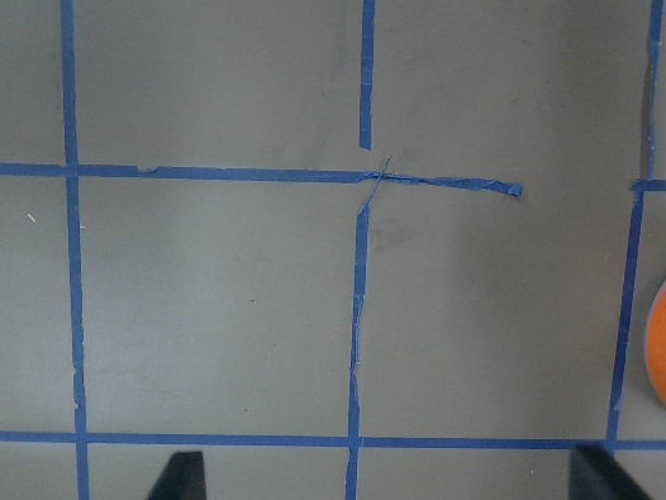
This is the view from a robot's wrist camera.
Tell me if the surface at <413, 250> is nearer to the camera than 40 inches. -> Yep.
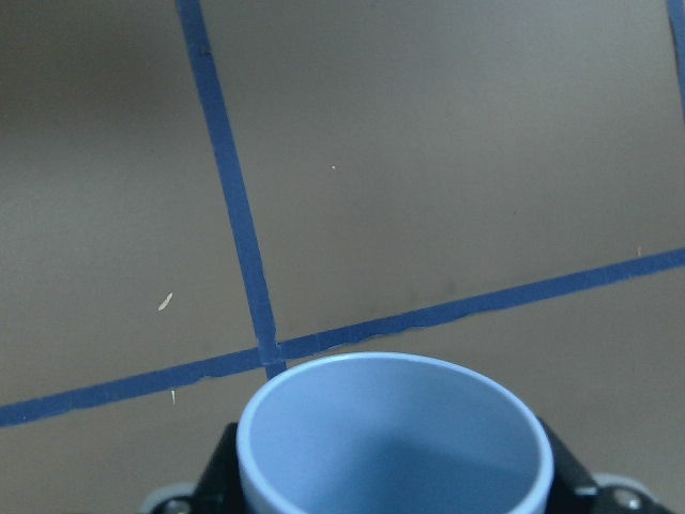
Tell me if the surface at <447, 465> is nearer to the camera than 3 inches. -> Nope.
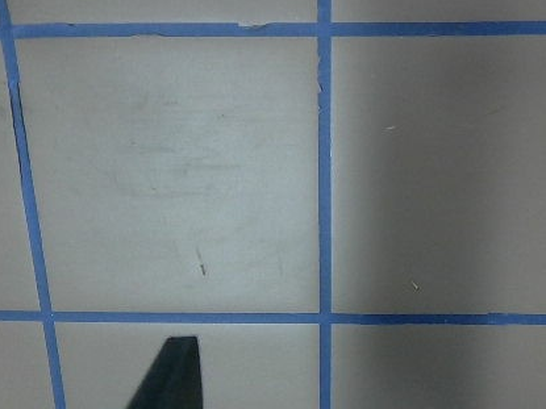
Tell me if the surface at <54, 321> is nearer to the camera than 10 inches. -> Nope.
